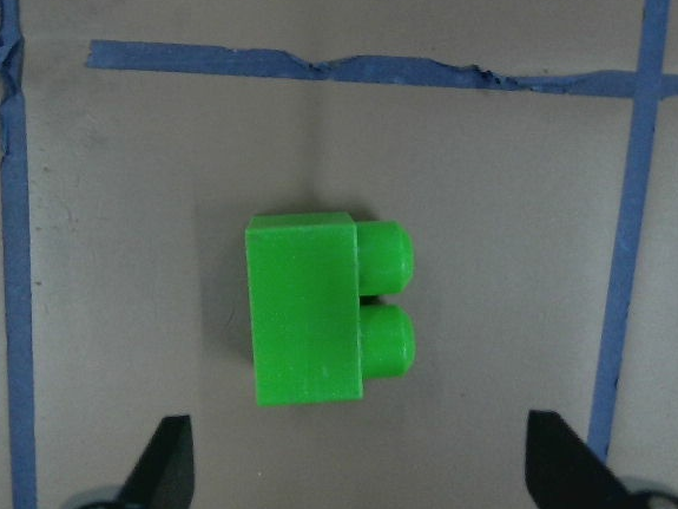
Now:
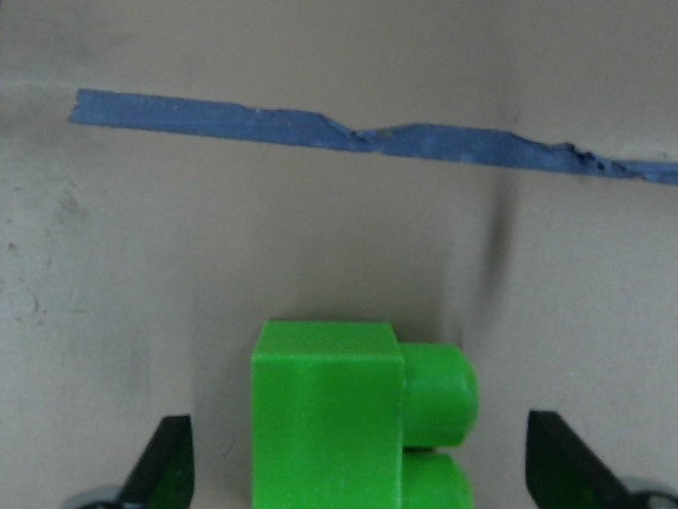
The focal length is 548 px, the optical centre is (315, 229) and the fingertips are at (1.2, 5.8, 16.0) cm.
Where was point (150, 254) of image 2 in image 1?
[157, 169]
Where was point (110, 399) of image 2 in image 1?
[133, 286]
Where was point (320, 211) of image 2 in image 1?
[288, 128]
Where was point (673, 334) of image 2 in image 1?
[557, 207]
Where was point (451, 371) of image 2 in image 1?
[392, 238]
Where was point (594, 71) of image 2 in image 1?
[491, 7]
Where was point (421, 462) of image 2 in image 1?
[374, 309]
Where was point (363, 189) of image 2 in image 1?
[321, 109]
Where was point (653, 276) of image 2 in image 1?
[542, 165]
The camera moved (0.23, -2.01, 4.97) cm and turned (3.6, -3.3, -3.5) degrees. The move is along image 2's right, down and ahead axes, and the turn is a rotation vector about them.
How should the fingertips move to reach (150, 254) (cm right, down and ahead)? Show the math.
Match in image 1: (157, 169)
Lens distortion: small
Corrected for the turn = (157, 169) rotated by (-3.6, 3.3, 3.5) degrees = (194, 196)
Disparity in y = 196 − 254 = -58 px
Pixels from centre = 196 − 229 = -33 px
Depth = (focal length × move down − pixels from centre × move ahead) / disparity = (548 × (-2.01) − (-33) × 4.97) / (-58) = (-1101.48 − (-164.01)) / (-58) = -937.47 / (-58) = 16.2 cm
Right of the camera = (x − centre x) × depth / focal length = (150 − 315) × 16.2 / 548 = -4.9 cm
Down from the camera = (y − centre y) × depth / focal length = (254 − 229) × 16.2 / 548 = 0.7 cm
Offset = (right, down, depth) − fingertips = (-4.9, 0.7, 16.2) − (1.2, 5.8, 16.0) = (-6.1, -5.1, 0.2) cm
Between the fingers? no
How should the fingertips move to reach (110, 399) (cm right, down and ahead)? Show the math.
Match in image 1: (133, 286)
Lens distortion: small
Corrected for the turn = (133, 286) rotated by (-3.6, 3.3, 3.5) degrees = (162, 310)
Disparity in y = 310 − 399 = -89 px
Pixels from centre = 310 − 229 = 81 px
Depth = (focal length × move down − pixels from centre × move ahead) / disparity = (548 × (-2.01) − 81 × 4.97) / (-89) = (-1101.48 − 402.57) / (-89) = -1504.05 / (-89) = 16.9 cm
Right of the camera = (x − centre x) × depth / focal length = (110 − 315) × 16.9 / 548 = -6.3 cm
Down from the camera = (y − centre y) × depth / focal length = (399 − 229) × 16.9 / 548 = 5.2 cm
Offset = (right, down, depth) − fingertips = (-6.3, 5.2, 16.9) − (1.2, 5.8, 16.0) = (-7.5, -0.6, 0.9) cm
Between the fingers? no
